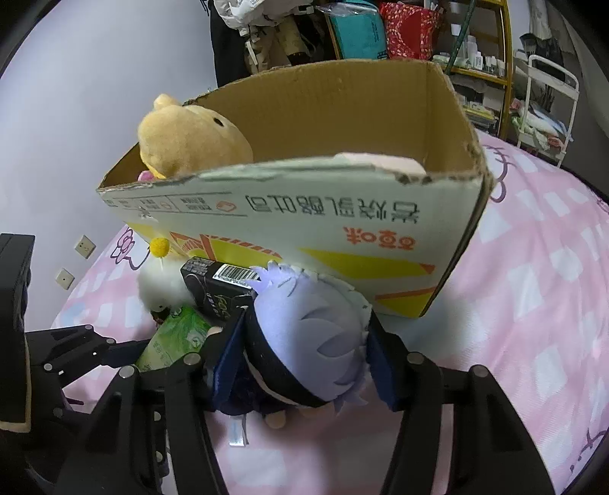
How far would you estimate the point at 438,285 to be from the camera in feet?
0.294

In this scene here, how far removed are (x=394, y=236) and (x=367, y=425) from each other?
10.8cm

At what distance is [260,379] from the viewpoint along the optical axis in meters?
0.099

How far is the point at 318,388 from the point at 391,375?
3.7cm

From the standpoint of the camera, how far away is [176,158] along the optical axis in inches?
3.00

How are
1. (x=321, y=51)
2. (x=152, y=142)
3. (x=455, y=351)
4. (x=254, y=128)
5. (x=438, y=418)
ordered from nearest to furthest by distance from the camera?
1. (x=438, y=418)
2. (x=152, y=142)
3. (x=455, y=351)
4. (x=254, y=128)
5. (x=321, y=51)

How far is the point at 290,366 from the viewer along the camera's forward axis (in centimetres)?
8.9

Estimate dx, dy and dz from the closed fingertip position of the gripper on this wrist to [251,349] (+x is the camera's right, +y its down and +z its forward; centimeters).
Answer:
(-2.5, 0.8, -3.0)

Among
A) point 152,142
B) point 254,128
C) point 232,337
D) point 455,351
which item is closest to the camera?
point 152,142

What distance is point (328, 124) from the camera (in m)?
0.184

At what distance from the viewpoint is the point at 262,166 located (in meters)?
0.061

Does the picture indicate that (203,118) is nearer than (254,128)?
Yes

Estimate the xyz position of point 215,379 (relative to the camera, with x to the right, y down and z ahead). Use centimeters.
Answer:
(-3.0, 4.3, 6.8)

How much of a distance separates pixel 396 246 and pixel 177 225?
11.4cm

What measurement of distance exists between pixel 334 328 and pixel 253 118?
0.206 m

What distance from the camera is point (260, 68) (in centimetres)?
73.8

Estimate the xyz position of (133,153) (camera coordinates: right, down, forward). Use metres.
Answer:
(-0.157, -0.092, 0.160)

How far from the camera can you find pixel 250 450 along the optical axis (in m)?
0.104

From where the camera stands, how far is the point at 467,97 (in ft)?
1.951

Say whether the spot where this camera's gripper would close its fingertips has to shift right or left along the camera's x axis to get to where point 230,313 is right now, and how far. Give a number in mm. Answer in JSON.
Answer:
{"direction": "left", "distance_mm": 49}

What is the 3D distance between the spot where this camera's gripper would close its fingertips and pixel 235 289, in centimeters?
4.3

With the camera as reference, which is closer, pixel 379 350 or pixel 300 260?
pixel 379 350

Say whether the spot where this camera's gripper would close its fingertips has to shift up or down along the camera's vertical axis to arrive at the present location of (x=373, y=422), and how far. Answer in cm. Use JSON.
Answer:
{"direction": "down", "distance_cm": 5.9}

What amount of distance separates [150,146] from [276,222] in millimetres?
59

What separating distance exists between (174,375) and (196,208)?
2.71 inches

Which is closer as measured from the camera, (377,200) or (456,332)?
(377,200)

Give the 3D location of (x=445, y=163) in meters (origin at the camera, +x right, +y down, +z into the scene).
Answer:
(0.074, -0.046, 0.100)
